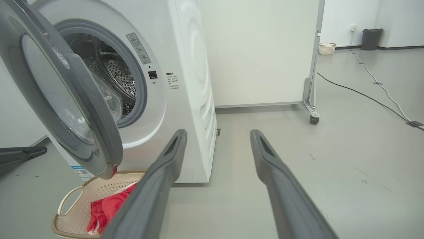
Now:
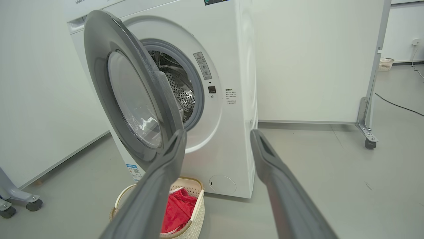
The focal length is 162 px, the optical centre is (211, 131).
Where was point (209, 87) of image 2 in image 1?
[149, 72]
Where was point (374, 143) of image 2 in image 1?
[317, 119]
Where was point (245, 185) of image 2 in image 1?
[201, 170]
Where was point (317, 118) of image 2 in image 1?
[269, 100]
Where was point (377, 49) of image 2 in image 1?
[316, 33]
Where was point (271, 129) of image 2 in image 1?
[229, 114]
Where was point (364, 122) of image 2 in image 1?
[309, 101]
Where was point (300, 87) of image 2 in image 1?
[252, 71]
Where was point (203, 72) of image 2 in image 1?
[140, 56]
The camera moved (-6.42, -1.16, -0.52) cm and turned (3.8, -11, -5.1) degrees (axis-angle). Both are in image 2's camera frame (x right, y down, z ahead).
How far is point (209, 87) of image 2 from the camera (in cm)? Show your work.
Match in image 1: (149, 72)
Lens distortion: small
Corrected for the turn = (149, 72) rotated by (-3.8, 11, 5.1) degrees = (188, 83)
Parallax in x = 188 − 209 = -21 px
Pixels from centre = 188 − 211 = -23 px
Depth = (focal length × move right − pixels from centre × move ahead) ÷ parallax = (162 × (-6.42) − (-23) × (-0.52)) ÷ (-21) = (-1040.04 − 11.96) ÷ (-21) = -1052 ÷ (-21) = 50.1 cm
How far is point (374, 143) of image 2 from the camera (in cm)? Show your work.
Match in image 1: (317, 119)
Lens distortion: too large to triangulate
Depth ≈ 78.4 cm
